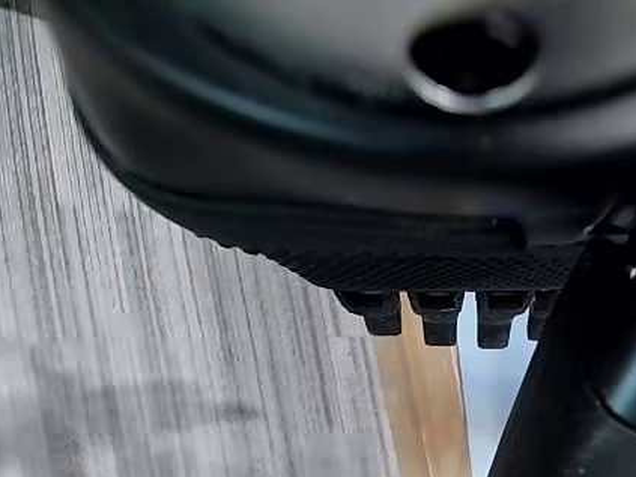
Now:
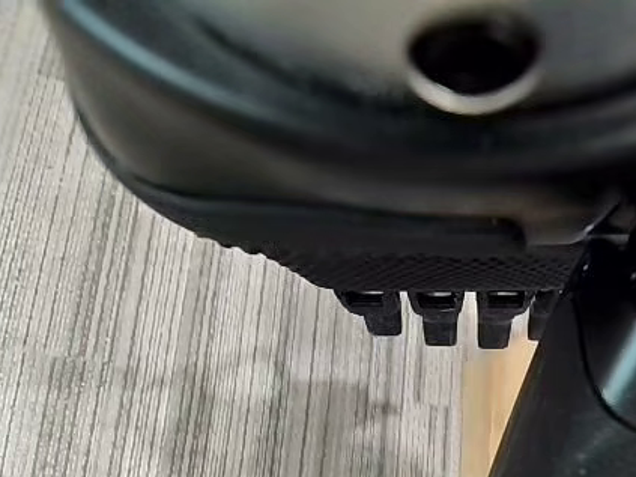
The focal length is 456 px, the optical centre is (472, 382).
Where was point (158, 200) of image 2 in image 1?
on the gripper
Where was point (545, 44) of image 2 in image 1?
on the gripper
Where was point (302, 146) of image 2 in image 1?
on the gripper
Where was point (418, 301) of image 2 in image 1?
on the gripper
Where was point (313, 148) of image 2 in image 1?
on the gripper
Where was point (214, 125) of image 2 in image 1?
on the gripper
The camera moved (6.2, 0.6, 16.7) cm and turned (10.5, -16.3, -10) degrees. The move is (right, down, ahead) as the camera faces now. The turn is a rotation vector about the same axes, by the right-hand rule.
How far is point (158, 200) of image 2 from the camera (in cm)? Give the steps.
Same point in image 1: it moves with the camera, so can't triangulate
Estimated depth ≈ 6.9 cm
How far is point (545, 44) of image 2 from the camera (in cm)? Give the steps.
Same point in image 1: it moves with the camera, so can't triangulate
Estimated depth ≈ 5.6 cm
